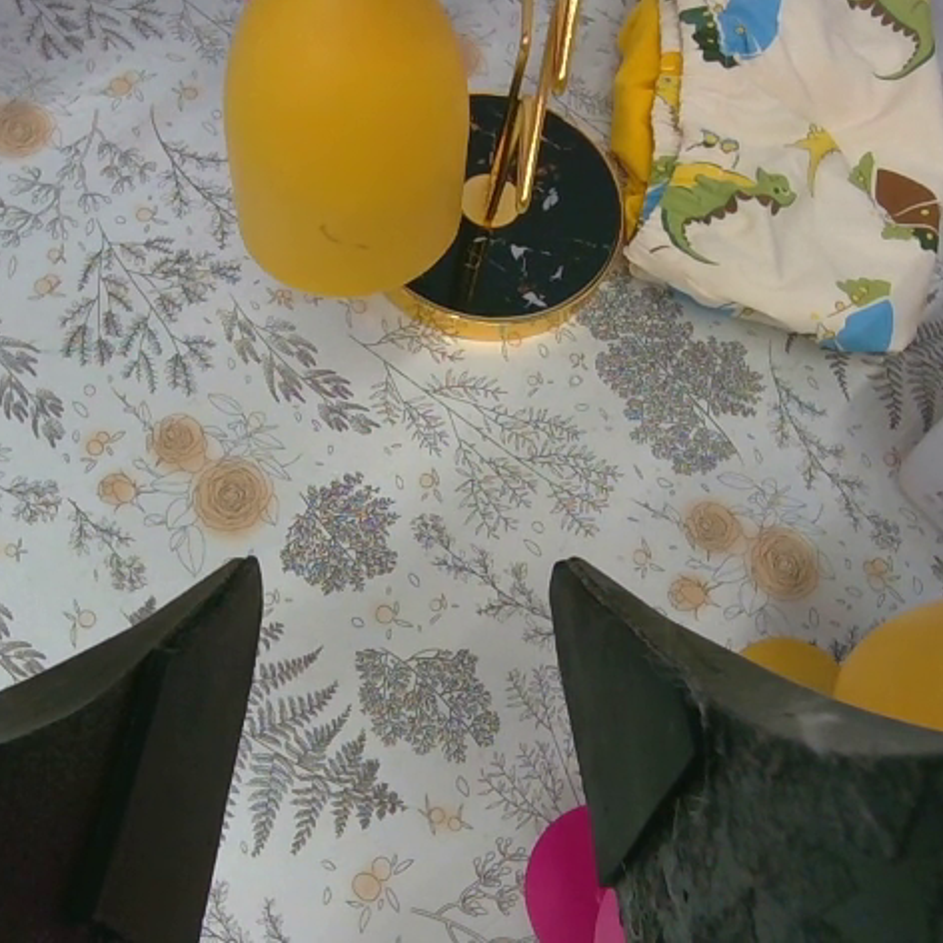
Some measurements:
Prompt: Which way, right or left, should the robot turn its wrist to bring the dinosaur-print cloth at (x=800, y=152) to the middle of the picture?
Response: right

Prompt: Where would the dinosaur-print cloth at (x=800, y=152) land, bottom or top, once the image is given a quarter-turn counterclockwise?
Response: top

